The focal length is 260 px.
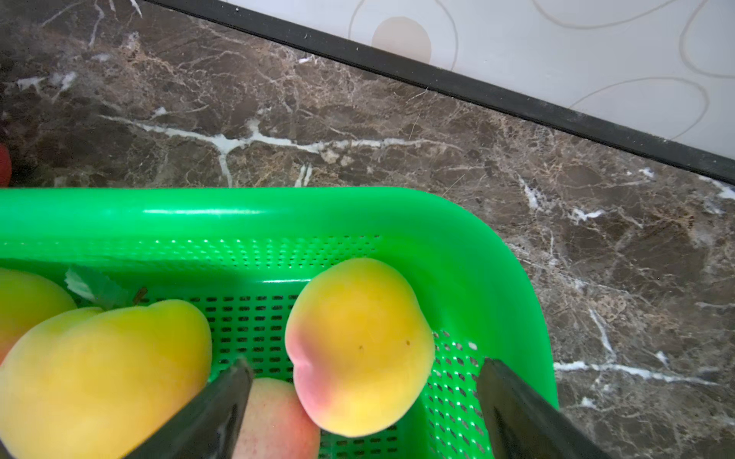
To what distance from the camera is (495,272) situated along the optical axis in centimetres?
10.7

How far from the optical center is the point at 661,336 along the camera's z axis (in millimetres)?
206

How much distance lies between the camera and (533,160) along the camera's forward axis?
0.220 meters

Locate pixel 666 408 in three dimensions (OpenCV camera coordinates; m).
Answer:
(0.232, 0.131, 0.198)

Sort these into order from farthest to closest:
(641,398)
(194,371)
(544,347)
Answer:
(641,398) → (194,371) → (544,347)

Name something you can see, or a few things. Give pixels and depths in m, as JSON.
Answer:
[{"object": "yellow peach", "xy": [358, 345], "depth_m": 0.113}, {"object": "green basket", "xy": [238, 210], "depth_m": 0.103}]

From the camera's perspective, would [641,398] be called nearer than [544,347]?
No

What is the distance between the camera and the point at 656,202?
8.71 inches

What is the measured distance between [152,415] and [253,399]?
0.045 meters

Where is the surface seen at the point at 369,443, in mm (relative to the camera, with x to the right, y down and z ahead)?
(2, 139, 178)

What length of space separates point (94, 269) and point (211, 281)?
2.33 inches

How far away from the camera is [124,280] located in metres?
0.163

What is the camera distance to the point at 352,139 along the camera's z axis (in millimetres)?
213

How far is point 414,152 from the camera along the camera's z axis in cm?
21.5

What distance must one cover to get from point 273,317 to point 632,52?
1.071ft

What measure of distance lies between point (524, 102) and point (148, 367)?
329 millimetres

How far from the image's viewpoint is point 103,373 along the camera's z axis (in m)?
0.109

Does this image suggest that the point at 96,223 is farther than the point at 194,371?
No
